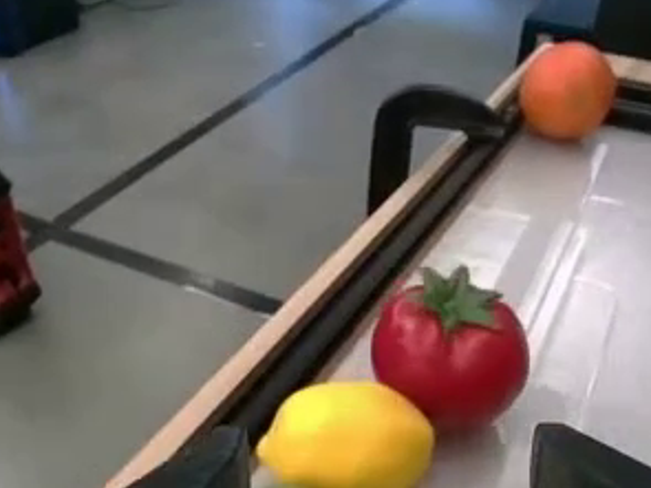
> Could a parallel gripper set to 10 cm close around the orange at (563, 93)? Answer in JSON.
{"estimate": true}
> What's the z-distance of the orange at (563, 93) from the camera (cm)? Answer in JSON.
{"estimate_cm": 55}
